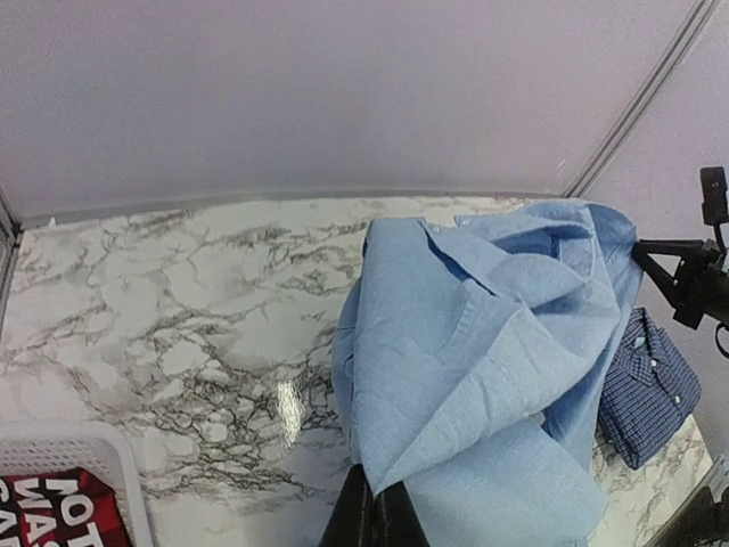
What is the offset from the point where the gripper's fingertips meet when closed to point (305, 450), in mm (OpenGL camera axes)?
(-72, -130, -292)

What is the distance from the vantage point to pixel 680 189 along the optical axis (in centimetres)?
61.1

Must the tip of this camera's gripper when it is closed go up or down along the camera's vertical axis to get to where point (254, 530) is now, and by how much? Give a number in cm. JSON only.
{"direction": "down", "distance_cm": 19.8}

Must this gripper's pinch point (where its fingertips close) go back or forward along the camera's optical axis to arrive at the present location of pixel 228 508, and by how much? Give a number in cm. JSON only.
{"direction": "forward", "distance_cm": 23.2}

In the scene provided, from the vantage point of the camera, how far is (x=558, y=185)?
839 millimetres

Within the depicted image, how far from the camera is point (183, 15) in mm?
330

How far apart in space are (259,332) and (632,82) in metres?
0.849

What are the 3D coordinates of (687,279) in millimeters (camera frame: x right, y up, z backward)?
(299, 1, -279)

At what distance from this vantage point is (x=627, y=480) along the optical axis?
44.5cm

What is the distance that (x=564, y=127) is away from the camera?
0.673 m

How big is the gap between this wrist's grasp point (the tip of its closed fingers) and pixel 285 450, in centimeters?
32.7

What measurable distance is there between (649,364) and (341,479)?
1.664 feet

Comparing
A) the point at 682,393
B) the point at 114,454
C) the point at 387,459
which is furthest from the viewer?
the point at 682,393

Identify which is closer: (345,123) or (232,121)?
(232,121)

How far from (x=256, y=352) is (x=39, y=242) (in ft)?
1.273

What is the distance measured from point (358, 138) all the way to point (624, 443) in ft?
1.993

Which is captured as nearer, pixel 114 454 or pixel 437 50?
pixel 114 454

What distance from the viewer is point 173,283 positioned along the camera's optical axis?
458mm

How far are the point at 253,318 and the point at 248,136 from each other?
0.849 feet

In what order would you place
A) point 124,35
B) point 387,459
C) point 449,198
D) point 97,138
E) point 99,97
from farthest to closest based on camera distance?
1. point 449,198
2. point 97,138
3. point 99,97
4. point 124,35
5. point 387,459

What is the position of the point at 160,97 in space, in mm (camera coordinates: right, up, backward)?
(-272, 236, -404)

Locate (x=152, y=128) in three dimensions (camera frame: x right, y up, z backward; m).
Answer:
(-0.298, 0.207, -0.436)

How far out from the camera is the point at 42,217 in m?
0.451

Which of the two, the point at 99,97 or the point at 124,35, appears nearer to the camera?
the point at 124,35

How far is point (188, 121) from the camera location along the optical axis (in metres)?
0.450

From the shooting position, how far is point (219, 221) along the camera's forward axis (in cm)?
53.5

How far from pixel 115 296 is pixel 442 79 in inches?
21.75
